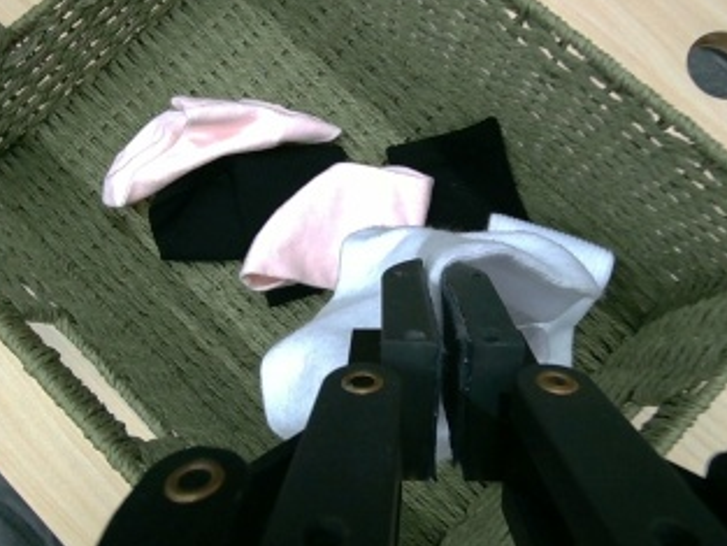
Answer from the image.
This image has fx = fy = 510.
[request] In this picture, how far from the camera is the pink socks at x=319, y=221?
[reply] 29.7cm
[request] Estimate how far from the lens the table at x=725, y=63 is.
[reply] 34.0cm
[request] how far is the white sock at x=317, y=361 from the table at x=725, y=63 in real life
[reply] 37.6cm
[request] I need to know: is the white sock at x=317, y=361 nearer the camera than the surface at x=558, y=154 is? True or false?
[reply] true
[request] How far off is the surface at x=221, y=310 from whoever took this picture?
[reply] 32.1cm
